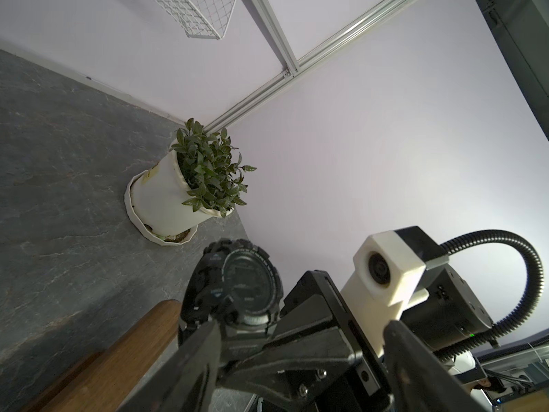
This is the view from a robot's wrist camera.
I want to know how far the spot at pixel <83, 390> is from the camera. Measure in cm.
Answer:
~23.9 cm
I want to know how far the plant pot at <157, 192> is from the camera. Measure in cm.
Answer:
~44.0 cm
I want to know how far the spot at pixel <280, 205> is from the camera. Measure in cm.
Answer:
~82.6 cm
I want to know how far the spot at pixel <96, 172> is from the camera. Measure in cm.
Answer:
~44.9 cm
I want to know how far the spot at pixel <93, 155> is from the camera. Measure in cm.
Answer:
~45.9 cm
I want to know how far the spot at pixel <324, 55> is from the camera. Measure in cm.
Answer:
~76.5 cm
